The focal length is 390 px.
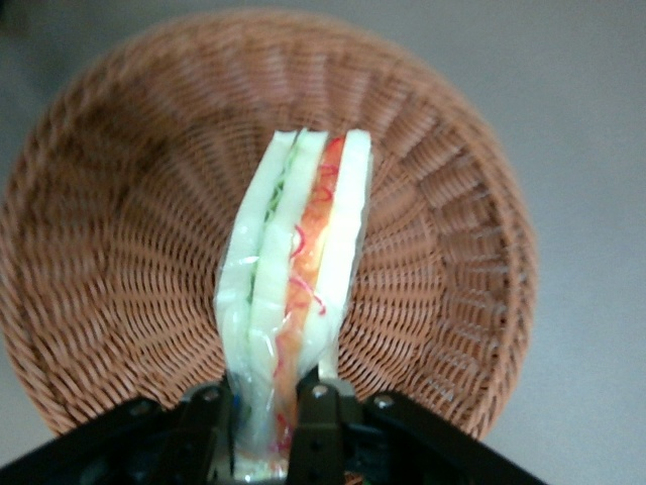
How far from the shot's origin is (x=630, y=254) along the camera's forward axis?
0.854ft

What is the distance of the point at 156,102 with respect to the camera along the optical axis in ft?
0.694

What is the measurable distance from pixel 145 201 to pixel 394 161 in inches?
6.14

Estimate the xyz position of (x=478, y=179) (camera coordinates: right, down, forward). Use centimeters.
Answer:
(7.9, -3.5, 20.1)

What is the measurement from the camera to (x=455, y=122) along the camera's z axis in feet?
0.627

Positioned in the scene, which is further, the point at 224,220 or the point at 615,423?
the point at 615,423

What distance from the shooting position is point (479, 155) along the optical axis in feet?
0.633

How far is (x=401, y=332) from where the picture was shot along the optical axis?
0.253 meters

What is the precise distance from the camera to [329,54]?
193 mm

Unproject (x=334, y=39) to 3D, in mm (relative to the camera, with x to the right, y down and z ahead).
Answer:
(4, -99, 186)

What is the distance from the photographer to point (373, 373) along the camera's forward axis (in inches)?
10.23

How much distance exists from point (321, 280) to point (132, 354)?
0.195 meters

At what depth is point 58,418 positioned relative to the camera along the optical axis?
227mm

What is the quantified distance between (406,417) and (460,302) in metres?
0.147

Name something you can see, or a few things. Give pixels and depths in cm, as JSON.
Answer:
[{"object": "sandwich", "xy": [295, 293], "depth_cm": 13.0}]

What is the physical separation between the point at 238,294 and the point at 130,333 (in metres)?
0.169

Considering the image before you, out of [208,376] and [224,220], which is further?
[208,376]
